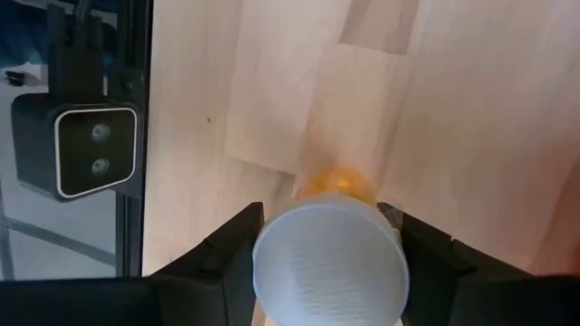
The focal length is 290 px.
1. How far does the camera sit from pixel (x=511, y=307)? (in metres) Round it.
0.05 metres, roughly.
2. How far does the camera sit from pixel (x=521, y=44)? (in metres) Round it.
0.12 metres, roughly.
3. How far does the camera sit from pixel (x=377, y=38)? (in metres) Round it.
0.13 metres, roughly.
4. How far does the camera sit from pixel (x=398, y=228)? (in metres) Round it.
0.09 metres, roughly.
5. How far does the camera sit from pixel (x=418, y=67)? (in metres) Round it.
0.13 metres, roughly.
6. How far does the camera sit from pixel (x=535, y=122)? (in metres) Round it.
0.13 metres, roughly.
